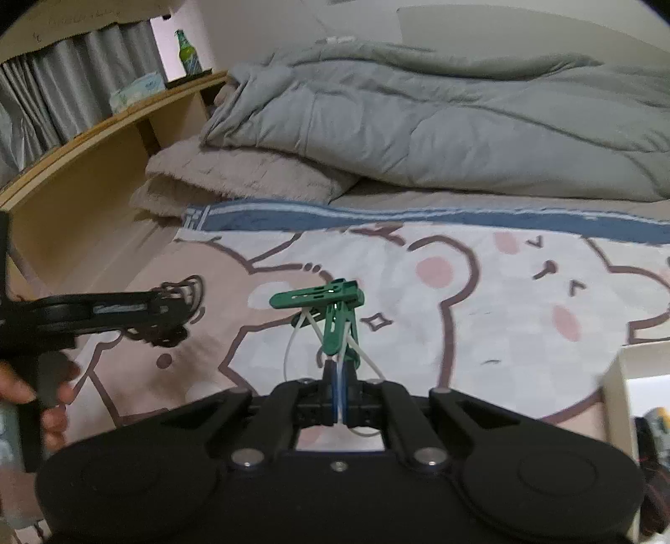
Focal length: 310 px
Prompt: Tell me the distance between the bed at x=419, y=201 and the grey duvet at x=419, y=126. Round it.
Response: 6 inches

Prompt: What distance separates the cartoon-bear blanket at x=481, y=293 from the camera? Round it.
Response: 13 inches

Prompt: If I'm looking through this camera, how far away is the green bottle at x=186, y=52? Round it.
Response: 31 inches

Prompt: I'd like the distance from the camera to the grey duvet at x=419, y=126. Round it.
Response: 20 inches

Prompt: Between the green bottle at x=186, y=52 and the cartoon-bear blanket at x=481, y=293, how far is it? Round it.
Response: 49 inches

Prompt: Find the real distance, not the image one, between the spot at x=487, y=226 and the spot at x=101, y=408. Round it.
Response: 22 inches

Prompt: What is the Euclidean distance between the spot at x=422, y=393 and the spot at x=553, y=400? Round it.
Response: 5 inches

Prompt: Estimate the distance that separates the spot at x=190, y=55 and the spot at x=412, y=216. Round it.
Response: 42 inches

